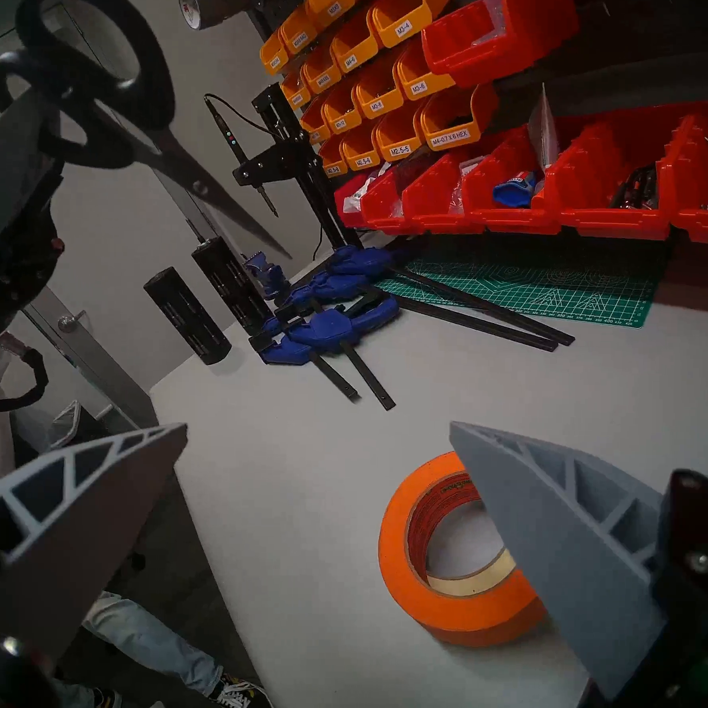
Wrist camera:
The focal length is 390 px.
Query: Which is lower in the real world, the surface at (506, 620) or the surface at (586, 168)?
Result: the surface at (506, 620)
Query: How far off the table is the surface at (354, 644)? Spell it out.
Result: zero centimetres
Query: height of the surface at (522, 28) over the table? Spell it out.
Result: twenty-eight centimetres
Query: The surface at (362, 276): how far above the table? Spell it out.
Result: three centimetres
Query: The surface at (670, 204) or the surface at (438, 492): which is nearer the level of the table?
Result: the surface at (438, 492)
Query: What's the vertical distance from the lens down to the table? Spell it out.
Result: thirty centimetres
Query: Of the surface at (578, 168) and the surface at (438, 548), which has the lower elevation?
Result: the surface at (438, 548)
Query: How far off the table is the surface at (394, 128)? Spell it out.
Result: twenty-one centimetres
